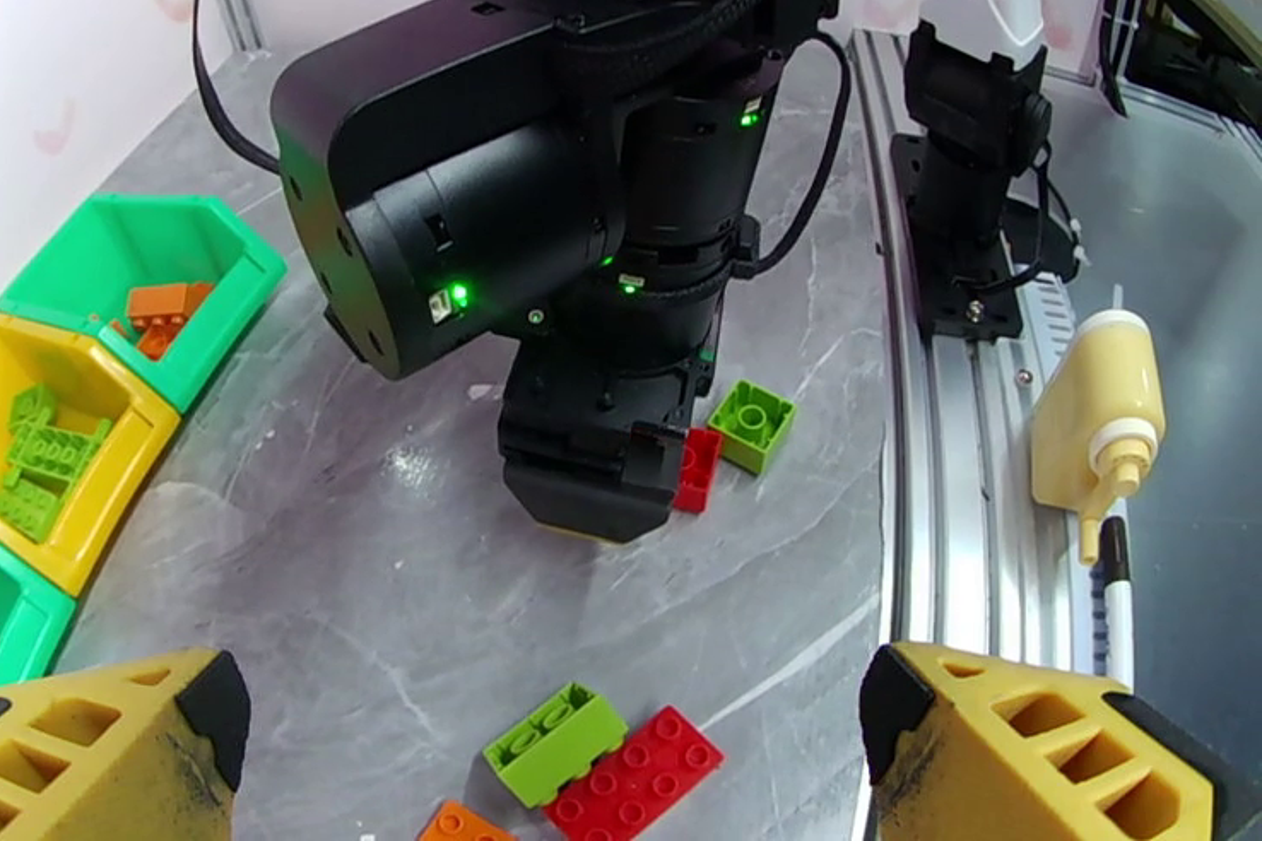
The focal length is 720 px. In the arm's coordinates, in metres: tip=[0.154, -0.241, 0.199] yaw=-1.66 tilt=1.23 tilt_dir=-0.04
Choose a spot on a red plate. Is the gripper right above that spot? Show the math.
Red plate: at (635, 782)
Going straight down, the gripper lands at: (621, 805)
Error right in the picture ≈ 0.005 m
Error up in the picture ≈ 0.009 m
Picture right, in the arm's axes = (cos(yaw), sin(yaw)) = (cos(-1.66), sin(-1.66)) = (-0.089, -0.996)
Picture up, in the arm's axes = (-sin(yaw), cos(yaw)) = (0.996, -0.089)
Move = error right × picture right + error up × picture up = 0.005 × (-0.089, -0.996) + 0.009 × (0.996, -0.089) = (0.009, -0.006) m
Goal = tip + move = (0.154, -0.241) + (0.009, -0.006) = (0.163, -0.247) m
Distance to move = √(0.009² + (-0.006)²) = 0.011 m
Lined up (within 0.02 m)? 0.011 < 0.02, so yes
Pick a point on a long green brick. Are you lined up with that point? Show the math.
Long green brick: at (554, 739)
Going straight down, the gripper lands at: (621, 805)
Error right in the picture ≈ -0.022 m
Error up in the picture ≈ 0.025 m
Picture right, in the arm's axes = (cos(yaw), sin(yaw)) = (cos(-1.66), sin(-1.66)) = (-0.089, -0.996)
Picture up, in the arm's axes = (-sin(yaw), cos(yaw)) = (0.996, -0.089)
Move = error right × picture right + error up × picture up = -0.022 × (-0.089, -0.996) + 0.025 × (0.996, -0.089) = (0.027, 0.020) m
Goal = tip + move = (0.154, -0.241) + (0.027, 0.020) = (0.181, -0.221) m
Distance to move = √(0.027² + 0.020²) = 0.034 m
Lined up (within 0.02 m)? 0.034 ≥ 0.02, so no
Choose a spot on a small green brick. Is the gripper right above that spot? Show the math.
Small green brick: at (751, 423)
Going straight down, the gripper lands at: (621, 805)
Error right in the picture ≈ 0.069 m
Error up in the picture ≈ 0.171 m
Picture right, in the arm's axes = (cos(yaw), sin(yaw)) = (cos(-1.66), sin(-1.66)) = (-0.089, -0.996)
Picture up, in the arm's axes = (-sin(yaw), cos(yaw)) = (0.996, -0.089)
Move = error right × picture right + error up × picture up = 0.069 × (-0.089, -0.996) + 0.171 × (0.996, -0.089) = (0.164, -0.084) m
Goal = tip + move = (0.154, -0.241) + (0.164, -0.084) = (0.318, -0.325) m
Distance to move = √(0.164² + (-0.084)²) = 0.184 m
Lined up (within 0.02 m)? 0.184 ≥ 0.02, so no
